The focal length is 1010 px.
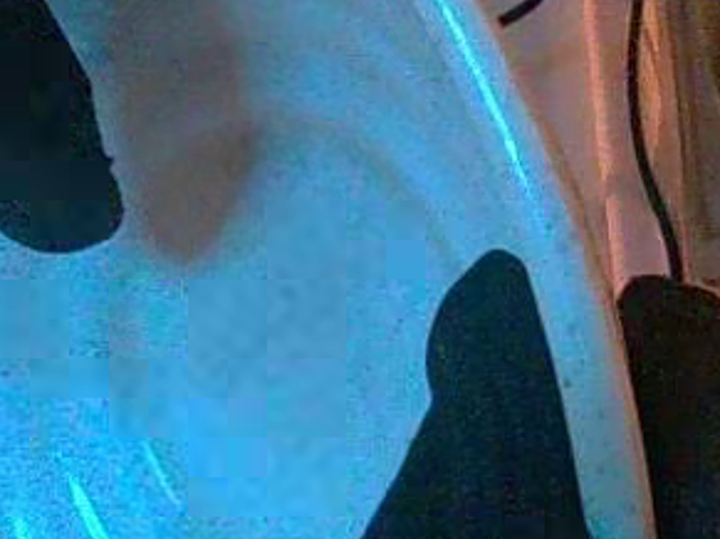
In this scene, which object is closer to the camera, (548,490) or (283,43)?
(548,490)

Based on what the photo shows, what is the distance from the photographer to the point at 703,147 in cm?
43.2

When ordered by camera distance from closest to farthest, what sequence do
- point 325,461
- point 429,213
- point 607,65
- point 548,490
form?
point 548,490 < point 429,213 < point 325,461 < point 607,65

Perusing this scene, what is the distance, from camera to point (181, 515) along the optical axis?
16.0 centimetres

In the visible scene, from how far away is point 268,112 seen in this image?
0.128 meters

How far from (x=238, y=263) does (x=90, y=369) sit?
3.6cm

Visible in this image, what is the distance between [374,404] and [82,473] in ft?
0.195

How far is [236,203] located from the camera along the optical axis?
0.140m

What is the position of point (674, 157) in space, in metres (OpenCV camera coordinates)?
(0.160, -0.057, 0.490)

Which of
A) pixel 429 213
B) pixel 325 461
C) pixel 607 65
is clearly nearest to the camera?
pixel 429 213

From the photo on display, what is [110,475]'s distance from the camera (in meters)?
0.165

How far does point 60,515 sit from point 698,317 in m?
0.124

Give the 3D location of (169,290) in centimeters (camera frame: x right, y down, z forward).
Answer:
(-2.8, 0.3, 15.4)

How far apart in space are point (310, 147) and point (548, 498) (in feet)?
0.236

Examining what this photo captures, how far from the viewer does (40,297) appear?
16.3cm

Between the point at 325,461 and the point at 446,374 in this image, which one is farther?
the point at 325,461

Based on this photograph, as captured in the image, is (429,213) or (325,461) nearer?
(429,213)

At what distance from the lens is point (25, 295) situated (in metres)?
0.164

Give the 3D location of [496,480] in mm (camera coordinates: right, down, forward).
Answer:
(9, 14, 63)

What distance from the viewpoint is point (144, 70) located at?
0.449ft

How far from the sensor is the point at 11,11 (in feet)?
0.408

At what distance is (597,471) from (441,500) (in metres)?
0.010
